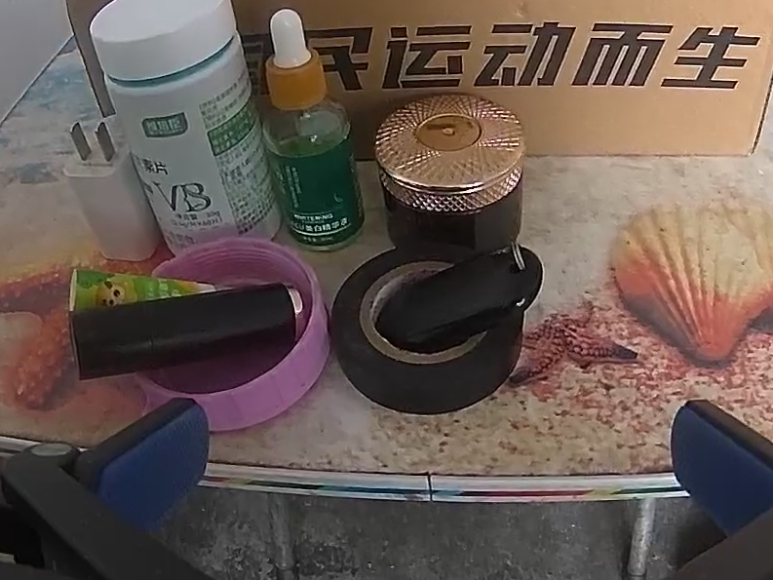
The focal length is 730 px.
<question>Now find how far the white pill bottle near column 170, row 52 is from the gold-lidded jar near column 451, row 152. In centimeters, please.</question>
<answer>approx. 10.4cm</answer>
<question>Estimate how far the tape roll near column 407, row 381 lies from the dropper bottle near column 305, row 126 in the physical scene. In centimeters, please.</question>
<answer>approx. 9.6cm</answer>
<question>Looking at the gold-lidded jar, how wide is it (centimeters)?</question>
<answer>approx. 5.0cm</answer>
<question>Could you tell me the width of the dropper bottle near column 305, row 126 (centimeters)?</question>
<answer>approx. 3.1cm</answer>
